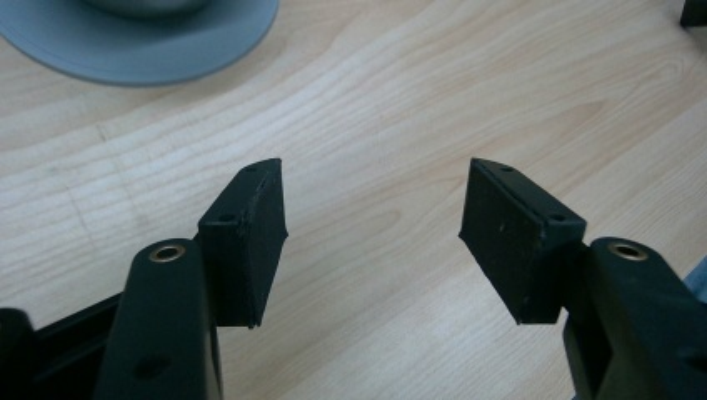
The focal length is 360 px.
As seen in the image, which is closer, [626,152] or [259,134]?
[259,134]

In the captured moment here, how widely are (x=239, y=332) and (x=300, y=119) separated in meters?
0.116

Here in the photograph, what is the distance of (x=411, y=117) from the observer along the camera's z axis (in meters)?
0.224

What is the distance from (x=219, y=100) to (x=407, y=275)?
139mm

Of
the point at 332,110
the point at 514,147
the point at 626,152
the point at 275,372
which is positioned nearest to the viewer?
the point at 275,372

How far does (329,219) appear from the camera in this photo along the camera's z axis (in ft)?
0.618

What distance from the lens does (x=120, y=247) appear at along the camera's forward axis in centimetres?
16.2

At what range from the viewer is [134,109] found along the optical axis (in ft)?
0.611

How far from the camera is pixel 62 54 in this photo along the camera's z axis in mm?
185

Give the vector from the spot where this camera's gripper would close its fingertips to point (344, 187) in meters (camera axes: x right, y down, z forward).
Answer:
(-0.010, -0.002, 0.089)

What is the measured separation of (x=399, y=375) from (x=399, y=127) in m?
0.136

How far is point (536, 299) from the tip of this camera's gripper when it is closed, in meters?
0.052

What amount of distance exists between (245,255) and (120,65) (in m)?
0.172

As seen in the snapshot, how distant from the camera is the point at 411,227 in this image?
0.647 ft

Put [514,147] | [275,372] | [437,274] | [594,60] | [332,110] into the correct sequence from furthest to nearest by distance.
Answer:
[594,60] → [514,147] → [332,110] → [437,274] → [275,372]

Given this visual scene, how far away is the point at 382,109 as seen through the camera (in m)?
0.221

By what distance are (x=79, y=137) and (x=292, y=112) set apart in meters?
0.106

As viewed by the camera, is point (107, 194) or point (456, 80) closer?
point (107, 194)

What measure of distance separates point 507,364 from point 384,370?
65mm

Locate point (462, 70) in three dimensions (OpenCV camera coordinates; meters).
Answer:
(0.075, -0.089, 0.248)

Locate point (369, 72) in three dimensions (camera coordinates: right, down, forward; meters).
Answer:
(0.010, -0.081, 0.229)

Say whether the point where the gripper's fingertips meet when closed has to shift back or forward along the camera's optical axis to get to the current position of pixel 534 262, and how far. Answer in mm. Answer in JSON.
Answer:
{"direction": "back", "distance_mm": 30}

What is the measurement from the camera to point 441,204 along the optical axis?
0.206 metres

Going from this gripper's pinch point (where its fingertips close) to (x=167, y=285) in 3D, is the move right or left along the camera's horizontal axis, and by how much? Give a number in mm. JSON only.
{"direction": "left", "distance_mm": 38}

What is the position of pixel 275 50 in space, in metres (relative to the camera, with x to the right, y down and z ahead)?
(-0.047, -0.091, 0.220)

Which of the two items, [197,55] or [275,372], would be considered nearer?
[275,372]

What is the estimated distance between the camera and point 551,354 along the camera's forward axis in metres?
0.189
